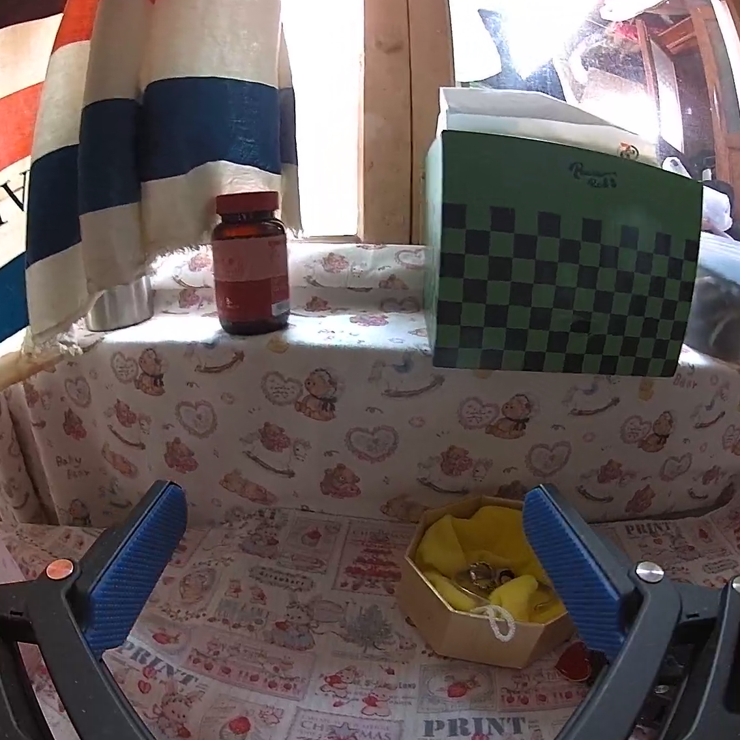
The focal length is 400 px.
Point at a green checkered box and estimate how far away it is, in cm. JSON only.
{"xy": [563, 285], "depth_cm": 19.7}
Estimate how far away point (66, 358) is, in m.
0.289
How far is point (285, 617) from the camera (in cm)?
21.4
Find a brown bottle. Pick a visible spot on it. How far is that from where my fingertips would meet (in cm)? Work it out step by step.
Where the fingertips would meet: pixel (351, 472), depth ≈ 13.1 cm
Brown bottle: pixel (251, 266), depth ≈ 26.4 cm
Ahead = object depth - fingertip depth = 26.4 - 13.1 = 13.3 cm
Right of the fingertips ≈ -6.9 cm
Down from the fingertips ≈ -10.5 cm
Straight-line distance = √(ahead² + right² + down²) = √(13.3² + (-6.9)² + (-10.5)²) = 18.3 cm
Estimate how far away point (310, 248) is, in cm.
36.3
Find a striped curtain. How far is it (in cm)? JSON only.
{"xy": [107, 96], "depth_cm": 15.4}
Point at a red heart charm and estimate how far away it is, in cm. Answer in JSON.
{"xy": [573, 657], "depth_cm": 16.2}
